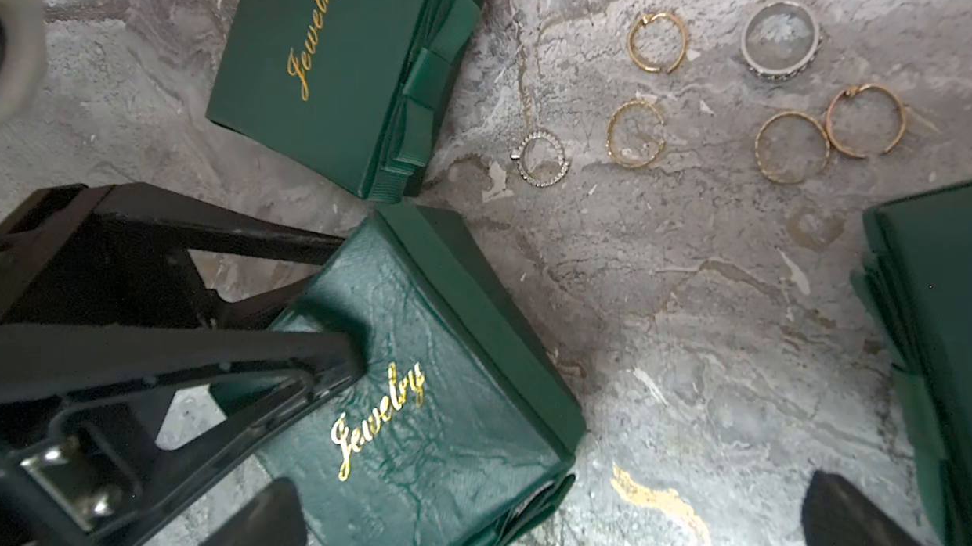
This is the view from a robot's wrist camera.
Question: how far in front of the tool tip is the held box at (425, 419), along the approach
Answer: 44mm

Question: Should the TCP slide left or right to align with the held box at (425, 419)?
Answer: left

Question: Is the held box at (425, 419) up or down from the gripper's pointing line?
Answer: down

